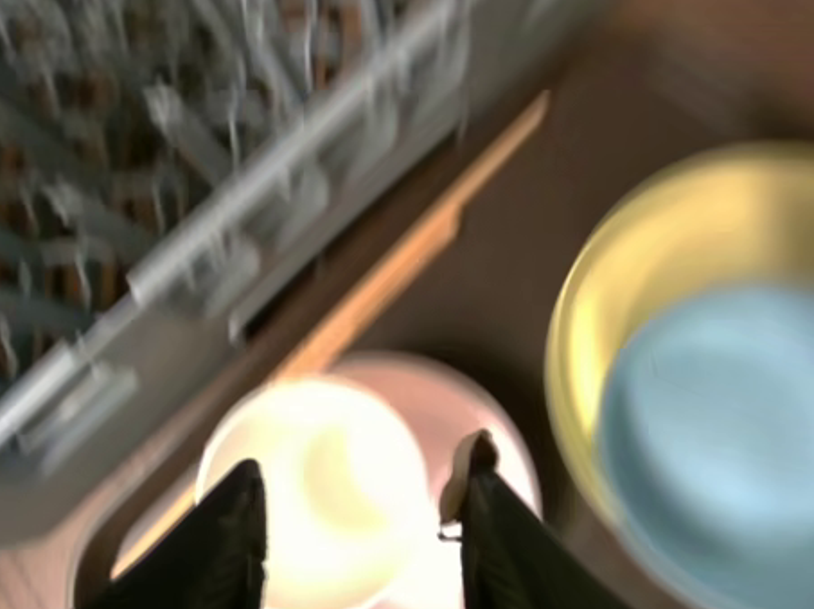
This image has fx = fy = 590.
What is the forward (approach-axis) distance from the jaw tips to the yellow plate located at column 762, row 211?
7.1 inches

The yellow plate left of the gripper? True or false?
false

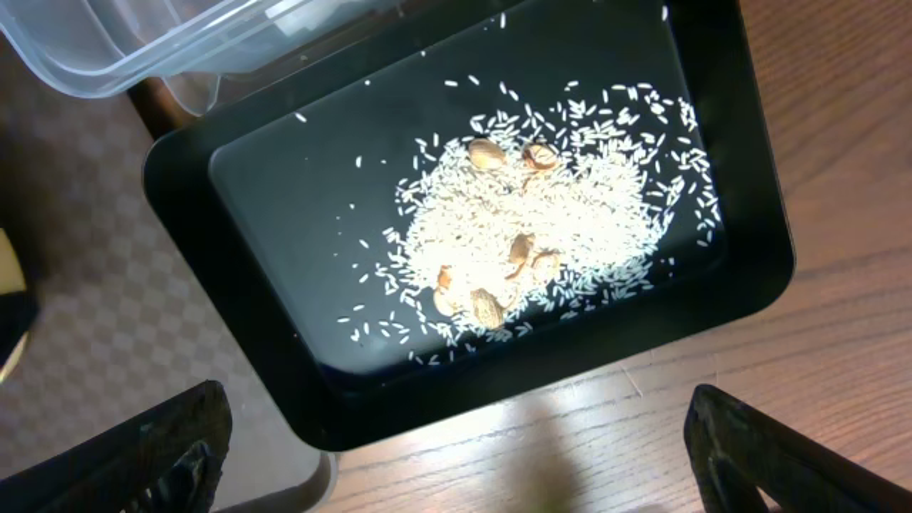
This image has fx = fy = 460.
What is the forward (approach-axis) distance from the jaw tips to the black tray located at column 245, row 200?
6.7 inches

The black tray left of the gripper? True or false?
true

